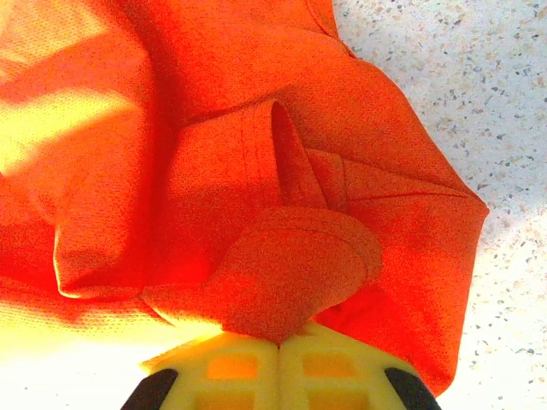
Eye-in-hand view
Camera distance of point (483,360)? Roughly 16.8 cm from the viewpoint.
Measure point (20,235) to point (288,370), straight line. 14.4 cm
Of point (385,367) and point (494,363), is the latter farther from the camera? Yes
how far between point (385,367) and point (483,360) Around 14.3 cm, point to point.
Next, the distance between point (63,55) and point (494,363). Looks like 25.1 cm.
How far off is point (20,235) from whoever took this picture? 14.7 cm, roughly.
